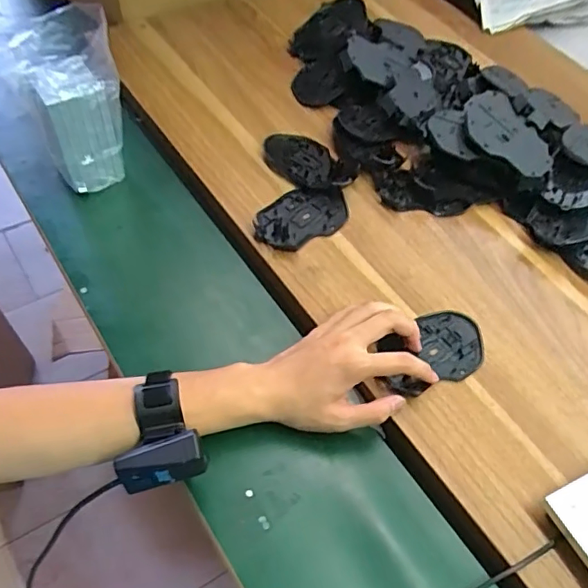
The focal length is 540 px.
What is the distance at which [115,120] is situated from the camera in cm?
61.9

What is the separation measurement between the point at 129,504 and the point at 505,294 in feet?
2.918

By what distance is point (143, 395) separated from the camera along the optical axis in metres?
0.426

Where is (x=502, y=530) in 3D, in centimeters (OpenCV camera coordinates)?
(16.8, 19.0, 40.4)

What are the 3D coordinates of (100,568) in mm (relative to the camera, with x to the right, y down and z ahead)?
(-409, 580, 1046)

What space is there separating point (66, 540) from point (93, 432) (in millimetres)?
816

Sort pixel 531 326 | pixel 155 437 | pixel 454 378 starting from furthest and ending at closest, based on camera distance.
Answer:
1. pixel 531 326
2. pixel 454 378
3. pixel 155 437

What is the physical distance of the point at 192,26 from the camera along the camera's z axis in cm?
76.6

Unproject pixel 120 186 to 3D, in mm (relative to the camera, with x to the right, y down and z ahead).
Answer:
(-201, -117, 655)

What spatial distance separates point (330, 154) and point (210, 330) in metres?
0.268

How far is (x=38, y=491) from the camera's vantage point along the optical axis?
3.695 ft

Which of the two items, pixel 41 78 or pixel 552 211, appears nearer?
pixel 41 78

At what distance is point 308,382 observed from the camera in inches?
17.73

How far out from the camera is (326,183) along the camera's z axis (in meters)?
0.637

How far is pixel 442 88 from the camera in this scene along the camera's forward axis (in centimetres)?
77.6

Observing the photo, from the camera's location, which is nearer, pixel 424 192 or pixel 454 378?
pixel 454 378

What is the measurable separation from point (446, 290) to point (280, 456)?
24.1 centimetres

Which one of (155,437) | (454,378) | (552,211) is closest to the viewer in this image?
(155,437)

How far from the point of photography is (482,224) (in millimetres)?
637

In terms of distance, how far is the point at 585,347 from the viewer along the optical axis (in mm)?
536

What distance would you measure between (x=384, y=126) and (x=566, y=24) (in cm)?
51.5

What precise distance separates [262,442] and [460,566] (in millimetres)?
196

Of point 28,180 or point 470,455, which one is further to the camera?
point 28,180
